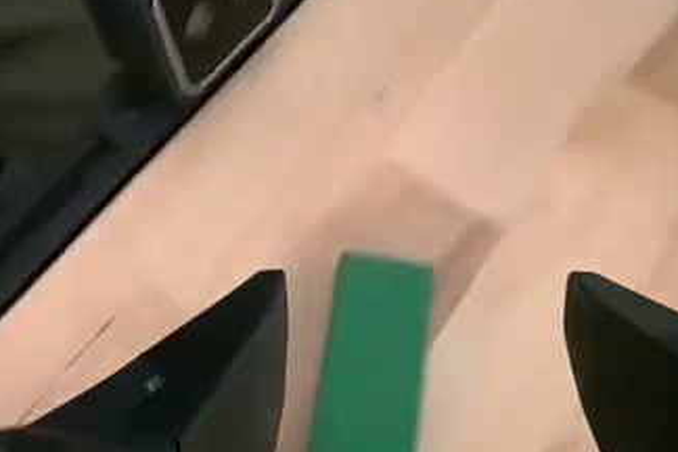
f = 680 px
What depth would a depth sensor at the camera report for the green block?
15.3 centimeters.
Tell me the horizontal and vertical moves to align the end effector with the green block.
Left 1.4 centimeters, then down 5.1 centimeters.
